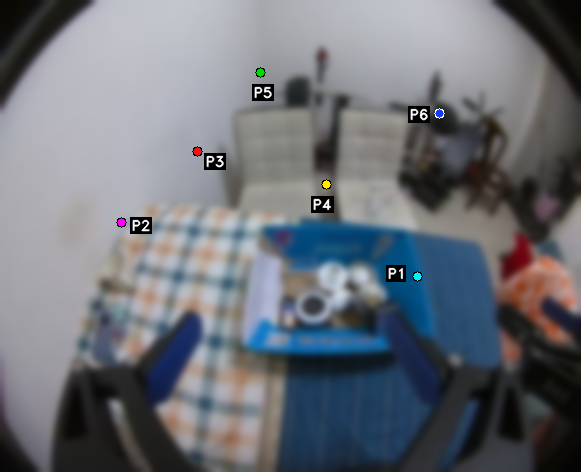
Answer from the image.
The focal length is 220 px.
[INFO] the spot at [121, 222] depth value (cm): 55.0
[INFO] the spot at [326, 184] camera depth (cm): 182.5
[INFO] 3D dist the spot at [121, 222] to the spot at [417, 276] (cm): 81.9
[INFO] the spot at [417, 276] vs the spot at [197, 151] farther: spot at [197, 151]
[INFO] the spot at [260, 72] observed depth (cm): 140.7
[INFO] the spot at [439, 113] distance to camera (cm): 132.9
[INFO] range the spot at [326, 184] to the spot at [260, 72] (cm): 113.8
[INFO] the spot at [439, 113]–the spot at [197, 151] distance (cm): 187.5
